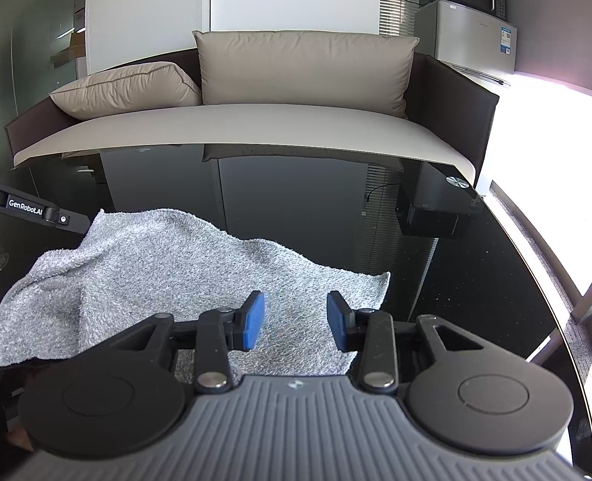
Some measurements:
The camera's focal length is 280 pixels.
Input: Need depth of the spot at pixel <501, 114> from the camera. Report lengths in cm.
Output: 108.6cm
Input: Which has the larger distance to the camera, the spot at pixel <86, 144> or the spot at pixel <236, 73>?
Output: the spot at pixel <236, 73>
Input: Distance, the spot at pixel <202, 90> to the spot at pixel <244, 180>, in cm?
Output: 110.7cm
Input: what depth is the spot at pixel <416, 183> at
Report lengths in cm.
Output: 36.0cm
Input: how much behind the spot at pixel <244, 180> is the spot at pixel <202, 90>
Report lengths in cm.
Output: 81.6cm
